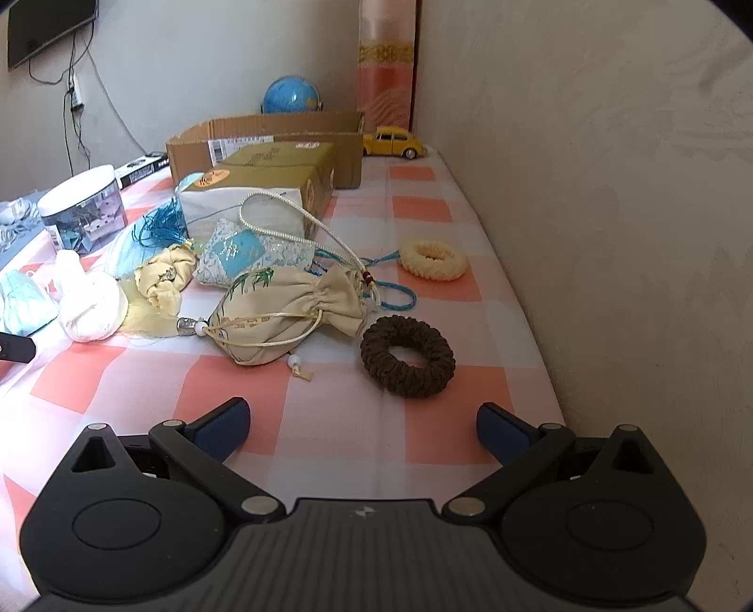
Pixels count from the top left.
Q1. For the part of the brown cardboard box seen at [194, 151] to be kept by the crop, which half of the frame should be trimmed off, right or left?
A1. right

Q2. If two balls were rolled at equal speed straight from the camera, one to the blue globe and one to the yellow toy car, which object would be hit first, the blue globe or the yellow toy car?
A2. the yellow toy car

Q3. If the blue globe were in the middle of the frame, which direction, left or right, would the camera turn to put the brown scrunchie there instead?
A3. right

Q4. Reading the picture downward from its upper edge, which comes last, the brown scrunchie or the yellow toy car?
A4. the brown scrunchie

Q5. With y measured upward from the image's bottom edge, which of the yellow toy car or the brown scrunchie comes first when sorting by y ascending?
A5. the brown scrunchie

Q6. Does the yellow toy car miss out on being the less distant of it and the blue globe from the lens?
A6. no

